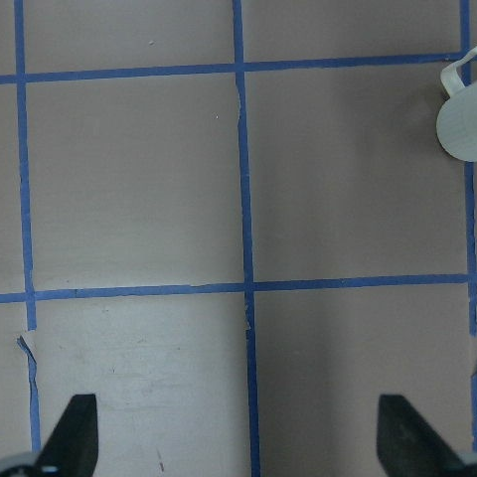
Q: What's the distance between the gripper's fingertips and the cup at (475, 121)?
A: From the fingertips, the distance to the cup at (475, 121) comes to 39.0 cm.
